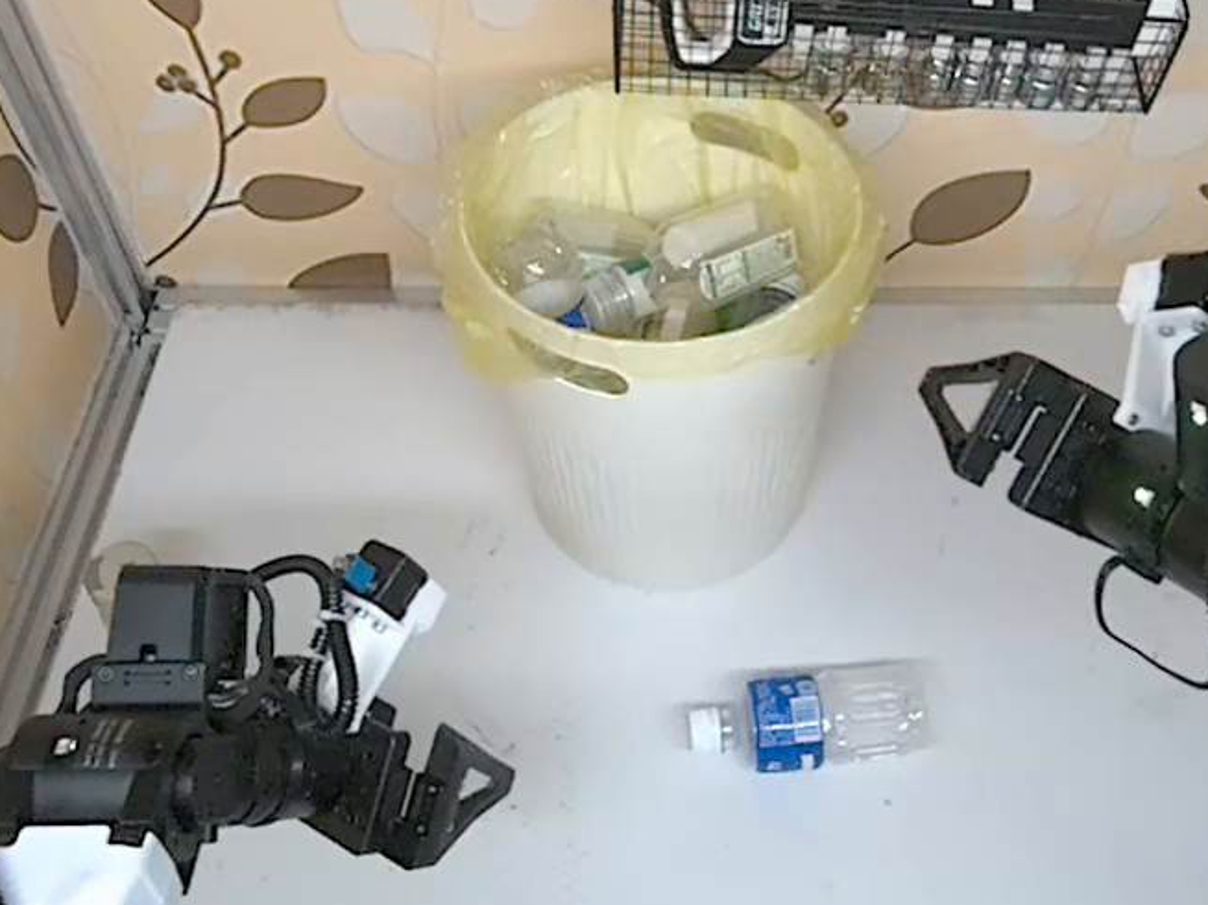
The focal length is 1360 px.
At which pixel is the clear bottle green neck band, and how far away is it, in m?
(767, 266), 0.957 m
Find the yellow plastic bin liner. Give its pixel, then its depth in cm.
(652, 148), 99.4 cm
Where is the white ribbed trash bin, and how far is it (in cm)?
(675, 481), 91.9 cm
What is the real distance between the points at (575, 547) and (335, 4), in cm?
45.4
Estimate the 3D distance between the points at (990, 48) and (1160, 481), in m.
0.379
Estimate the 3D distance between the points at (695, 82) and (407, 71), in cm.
29.6
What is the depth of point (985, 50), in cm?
87.2
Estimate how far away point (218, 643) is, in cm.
62.7
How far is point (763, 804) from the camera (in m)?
0.920
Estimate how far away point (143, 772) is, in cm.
53.2
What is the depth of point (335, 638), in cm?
67.6
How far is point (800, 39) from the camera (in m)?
0.879
